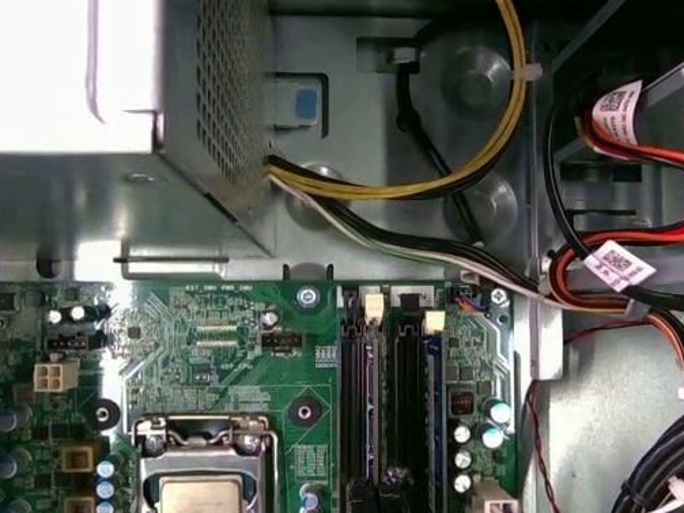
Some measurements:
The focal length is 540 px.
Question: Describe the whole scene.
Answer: The inside of an open desktop computer case is seen from above, with a circuit board across the lower part holding a processor and memory modules. A metal box with a perforated side sits at the upper left, and a bundle of wires runs from it across the bare metal case. More cables, some with white printed labels, are gathered on the right.

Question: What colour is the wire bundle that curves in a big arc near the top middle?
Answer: Yellow and black

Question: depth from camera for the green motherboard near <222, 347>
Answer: 7.9 inches

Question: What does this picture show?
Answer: It shows the inside of an opened desktop computer, with its main circuit board, a metal box and bundles of cables.

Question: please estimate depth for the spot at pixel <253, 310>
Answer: 8.0 inches

